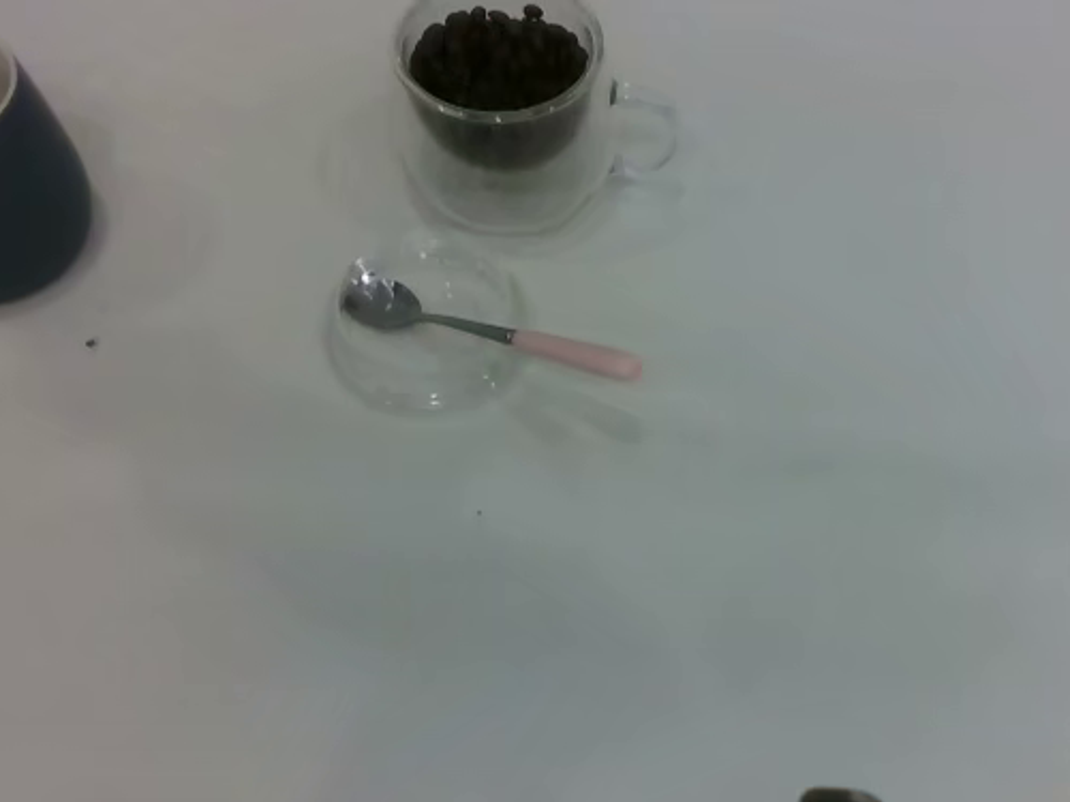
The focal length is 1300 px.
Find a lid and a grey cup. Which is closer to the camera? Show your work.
Lid: at (424, 330), depth ≈ 56.3 cm
Grey cup: at (11, 180), depth ≈ 51.1 cm
Compare the depths: 51.1 < 56.3
Answer: grey cup
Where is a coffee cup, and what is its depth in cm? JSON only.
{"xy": [503, 110], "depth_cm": 54.7}
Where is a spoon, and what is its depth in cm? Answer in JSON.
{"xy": [488, 326], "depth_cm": 56.5}
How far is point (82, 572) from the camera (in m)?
0.503
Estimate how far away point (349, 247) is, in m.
0.584
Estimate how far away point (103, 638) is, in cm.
49.0
